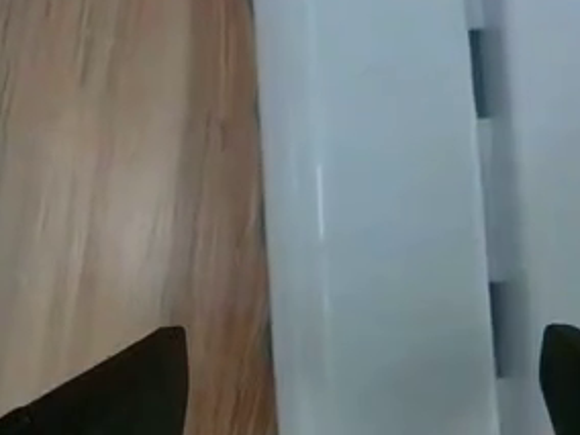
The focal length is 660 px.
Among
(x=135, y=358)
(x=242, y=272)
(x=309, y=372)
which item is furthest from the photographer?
(x=242, y=272)

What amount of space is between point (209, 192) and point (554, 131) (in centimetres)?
7.9

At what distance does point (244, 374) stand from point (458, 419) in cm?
5.8

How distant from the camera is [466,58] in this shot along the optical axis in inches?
4.86

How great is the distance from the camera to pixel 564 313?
118mm

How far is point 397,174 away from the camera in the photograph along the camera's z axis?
4.78 inches

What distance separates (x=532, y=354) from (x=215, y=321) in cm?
7.3

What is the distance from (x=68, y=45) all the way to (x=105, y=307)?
2.51 inches

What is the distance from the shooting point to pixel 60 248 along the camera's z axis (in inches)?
6.29

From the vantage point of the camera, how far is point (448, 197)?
121mm

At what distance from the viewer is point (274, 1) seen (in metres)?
0.129

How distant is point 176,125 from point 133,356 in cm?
8.0

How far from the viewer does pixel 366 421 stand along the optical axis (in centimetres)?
11.7

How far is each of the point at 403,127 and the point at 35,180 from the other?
0.091 m

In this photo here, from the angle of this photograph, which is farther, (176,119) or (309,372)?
(176,119)

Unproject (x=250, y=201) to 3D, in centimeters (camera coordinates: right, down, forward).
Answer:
(-0.9, -0.4, 15.9)

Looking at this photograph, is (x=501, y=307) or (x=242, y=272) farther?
(x=242, y=272)

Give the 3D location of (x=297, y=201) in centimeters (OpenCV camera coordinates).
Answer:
(0.1, -0.3, 12.2)

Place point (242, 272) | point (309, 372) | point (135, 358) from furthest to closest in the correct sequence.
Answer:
point (242, 272) > point (309, 372) > point (135, 358)

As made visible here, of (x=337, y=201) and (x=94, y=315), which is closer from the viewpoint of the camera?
(x=337, y=201)

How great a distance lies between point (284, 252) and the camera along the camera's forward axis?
123mm

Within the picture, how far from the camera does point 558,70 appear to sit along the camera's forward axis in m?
0.123

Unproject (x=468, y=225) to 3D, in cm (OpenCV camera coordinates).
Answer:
(3.3, 0.2, 12.0)
